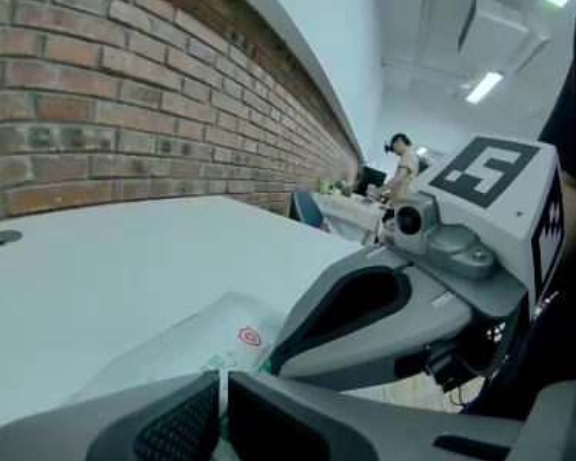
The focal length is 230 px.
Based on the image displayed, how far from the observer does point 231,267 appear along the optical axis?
0.345m

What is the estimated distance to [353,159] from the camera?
12.752 feet

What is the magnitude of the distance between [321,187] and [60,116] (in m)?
2.209

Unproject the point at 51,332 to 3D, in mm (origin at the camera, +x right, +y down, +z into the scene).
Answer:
(-199, 84, 120)

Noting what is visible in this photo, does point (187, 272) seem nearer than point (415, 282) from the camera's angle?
No

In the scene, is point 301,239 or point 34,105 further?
point 301,239

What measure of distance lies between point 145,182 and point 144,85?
0.250 metres

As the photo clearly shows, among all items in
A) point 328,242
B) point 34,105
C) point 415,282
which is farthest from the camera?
point 328,242

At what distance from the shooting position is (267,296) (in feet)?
0.976

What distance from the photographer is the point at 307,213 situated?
1.348 m

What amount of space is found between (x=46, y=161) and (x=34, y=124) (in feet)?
0.252

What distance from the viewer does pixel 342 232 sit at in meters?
2.197

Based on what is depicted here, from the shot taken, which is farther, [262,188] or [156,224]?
[262,188]

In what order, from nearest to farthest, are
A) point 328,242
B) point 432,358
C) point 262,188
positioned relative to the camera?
point 432,358 < point 328,242 < point 262,188

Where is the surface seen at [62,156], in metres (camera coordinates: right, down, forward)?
(-0.431, -0.170, 0.322)

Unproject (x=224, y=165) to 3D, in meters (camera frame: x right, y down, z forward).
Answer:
(-0.234, -0.252, 0.860)

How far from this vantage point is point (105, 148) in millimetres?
412

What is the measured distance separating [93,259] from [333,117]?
87.57 inches

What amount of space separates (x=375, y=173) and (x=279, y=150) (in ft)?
9.774

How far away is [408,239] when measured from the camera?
14.6 centimetres

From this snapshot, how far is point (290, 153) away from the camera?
56.15 inches

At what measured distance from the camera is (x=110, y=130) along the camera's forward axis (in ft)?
1.343

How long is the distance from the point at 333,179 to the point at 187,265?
2.804 metres
